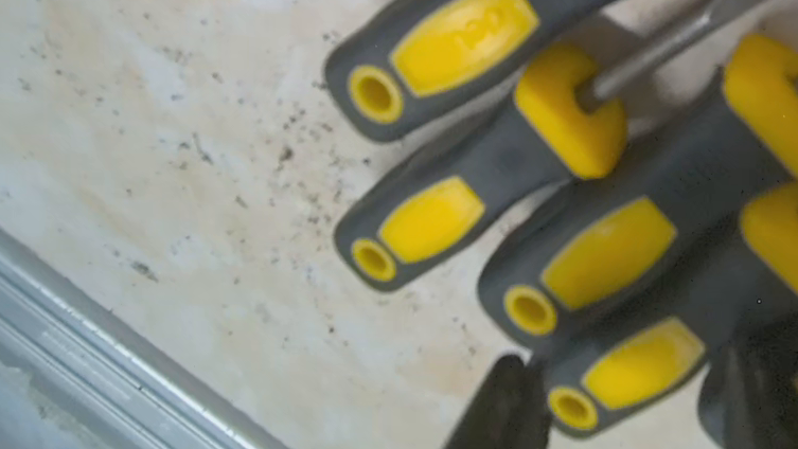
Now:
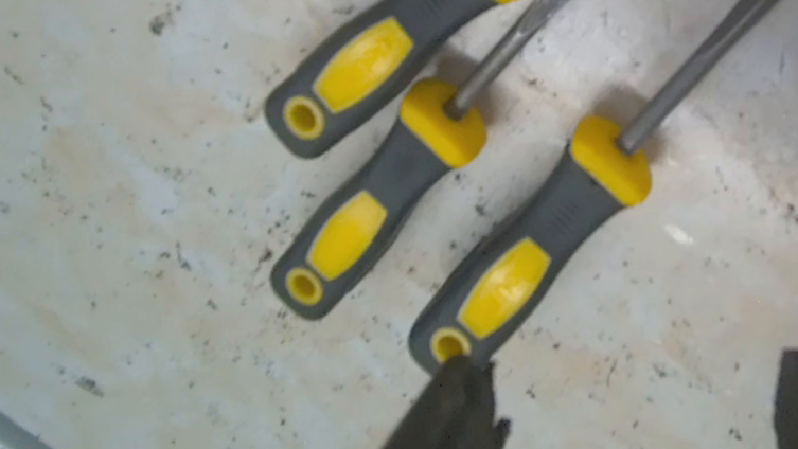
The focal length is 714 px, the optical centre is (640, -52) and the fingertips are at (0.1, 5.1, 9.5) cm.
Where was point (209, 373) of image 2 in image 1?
[251, 271]
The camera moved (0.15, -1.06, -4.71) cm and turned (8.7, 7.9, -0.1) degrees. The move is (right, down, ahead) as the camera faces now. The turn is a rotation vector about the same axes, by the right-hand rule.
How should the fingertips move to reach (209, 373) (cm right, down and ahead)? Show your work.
Same point in image 1: (251, 271)
Lens distortion: small
With the camera's turn undone = (251, 271) rotated by (-8.7, -7.9, 0.1) degrees = (66, 453)
Disparity in x = 66 - 209 = -143 px
Pixels from centre = 66 - 640 = -574 px
Depth = (focal length · move right - pixels from centre · move ahead) / disparity = (714 · 0.15 - (-574) · (-4.71)) / (-143) = (107.1 - 2703.54) / (-143) = -2596.44 / (-143) = 18.2 cm
Right of the camera ≈ -11.0 cm
Down from the camera ≈ 10.2 cm
Offset = (right, down, depth) - fingertips = (-11.0, 10.2, 18.2) - (0.1, 5.1, 9.5) = (-11.1, 5.1, 8.7) cm
Between the fingers? no
